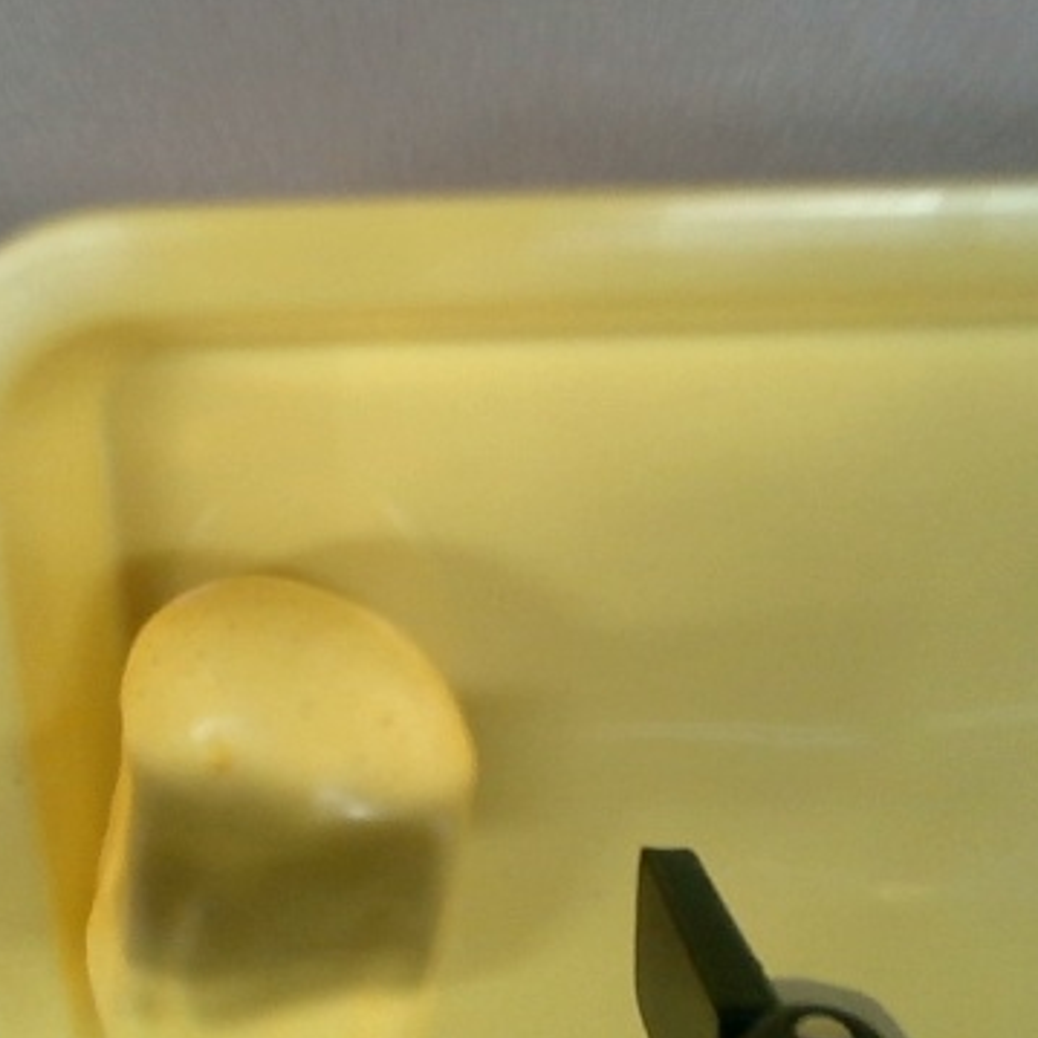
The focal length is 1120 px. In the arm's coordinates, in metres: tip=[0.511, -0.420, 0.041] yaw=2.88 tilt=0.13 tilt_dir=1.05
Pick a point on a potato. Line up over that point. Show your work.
Potato: pixel (281, 891)
Where the gripper would land: (318, 861)
Gap right in the picture ≈ -0.007 m
Gap up in the picture ≈ -0.006 m
Picture right, in the arm's axes = (cos(yaw), sin(yaw)) = (cos(2.88), sin(2.88)) = (-0.966, 0.259)
Picture up, in the arm's axes = (-sin(yaw), cos(yaw)) = (-0.259, -0.966)
Move = gap right * picture right + gap up * picture up = -0.007 * (-0.966, 0.259) + (-0.006) * (-0.259, -0.966) = (0.008, 0.004) m
New position = tip + move = (0.511, -0.420) + (0.008, 0.004) = (0.519, -0.416) m
Distance to move = sqrt(0.008^2 + 0.004^2) = 0.009 m
Already lined up (within 0.02 m)? 0.009 < 0.02, so yes
